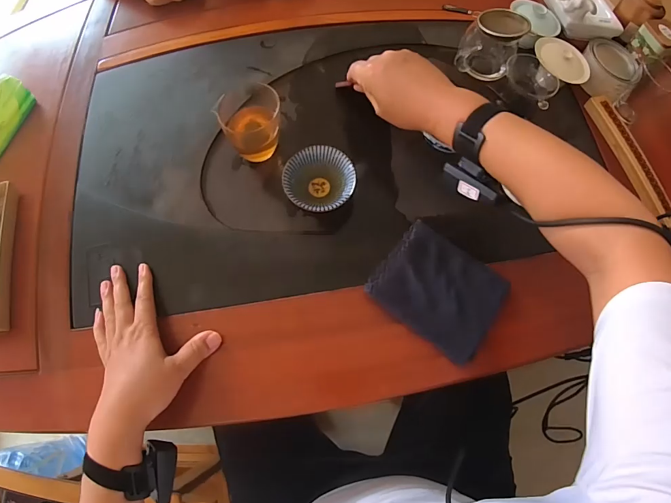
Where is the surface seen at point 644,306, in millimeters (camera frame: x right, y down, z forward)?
(211, 38, 228)

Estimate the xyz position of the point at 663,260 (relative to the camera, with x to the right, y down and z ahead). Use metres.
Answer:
(0.250, 0.006, 0.249)

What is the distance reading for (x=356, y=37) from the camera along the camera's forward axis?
0.568m

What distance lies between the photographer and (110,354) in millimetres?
396

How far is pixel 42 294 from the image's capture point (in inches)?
17.27

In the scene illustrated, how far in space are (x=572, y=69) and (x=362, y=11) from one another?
1.112ft

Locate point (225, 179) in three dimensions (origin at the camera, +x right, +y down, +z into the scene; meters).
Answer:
(-0.139, -0.090, 0.510)

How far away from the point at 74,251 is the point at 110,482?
298 millimetres

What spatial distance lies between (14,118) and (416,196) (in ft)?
2.079

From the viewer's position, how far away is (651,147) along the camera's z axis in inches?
21.79

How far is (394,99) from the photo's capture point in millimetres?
418

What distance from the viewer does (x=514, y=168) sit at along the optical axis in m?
0.348

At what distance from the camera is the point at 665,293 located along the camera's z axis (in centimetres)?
22.1

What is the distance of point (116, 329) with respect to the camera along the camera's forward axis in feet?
1.351

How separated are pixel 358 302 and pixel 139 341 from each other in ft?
0.779

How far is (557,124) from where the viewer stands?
54.8 centimetres

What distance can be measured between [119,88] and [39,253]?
27.1 cm
